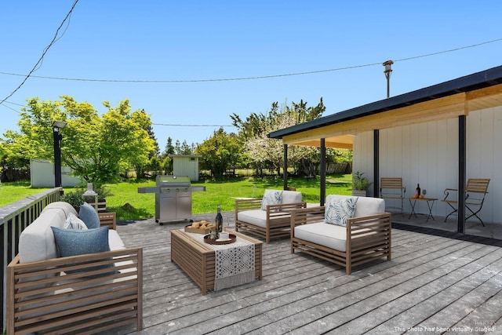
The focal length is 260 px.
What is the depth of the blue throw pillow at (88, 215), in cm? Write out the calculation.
Endpoints: (80, 204), (99, 227)
Physical size ~ 31.5 cm
Size in pixels = sqrt((99 - 80)**2 + (227 - 204)**2) = 30 px
Depth = focal length * physical size / size in pixels = 260 * 31.5 / 30 = 273.0 cm
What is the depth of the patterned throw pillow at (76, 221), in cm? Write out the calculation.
Endpoints: (63, 227), (87, 227)
Physical size ~ 21.0 cm
Size in pixels = 87 - 63 = 24 px
Depth = focal length * physical size / size in pixels = 260 * 21.0 / 24 = 227.5 cm
